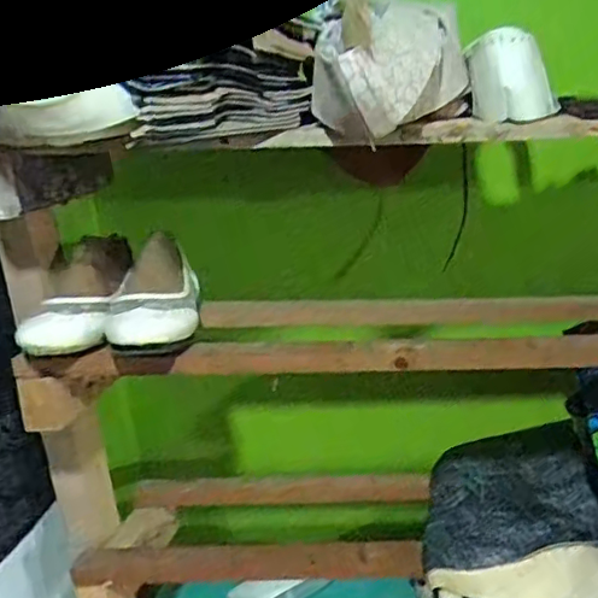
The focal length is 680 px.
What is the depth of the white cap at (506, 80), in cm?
62.3
